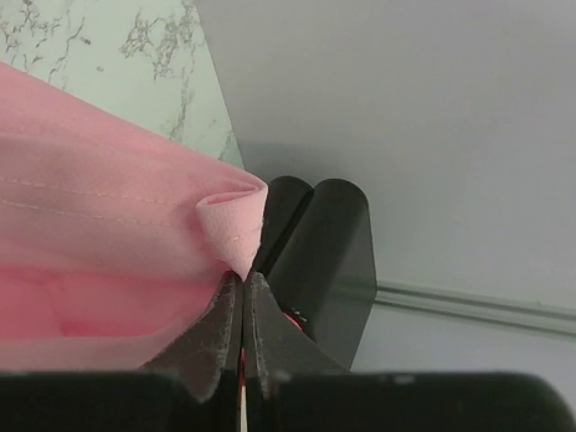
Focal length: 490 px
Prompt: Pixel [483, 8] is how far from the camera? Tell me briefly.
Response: About 16.9 inches from the camera.

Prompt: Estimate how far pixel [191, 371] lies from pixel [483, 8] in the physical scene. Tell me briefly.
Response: About 17.6 inches, straight-line.

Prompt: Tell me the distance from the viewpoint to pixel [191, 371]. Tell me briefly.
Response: Roughly 3.0 inches.

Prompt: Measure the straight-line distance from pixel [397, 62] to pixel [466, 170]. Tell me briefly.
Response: Looks like 5.6 inches.

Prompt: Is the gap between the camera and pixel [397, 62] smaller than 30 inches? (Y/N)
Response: Y

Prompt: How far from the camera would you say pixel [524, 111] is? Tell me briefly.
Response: About 18.7 inches from the camera.

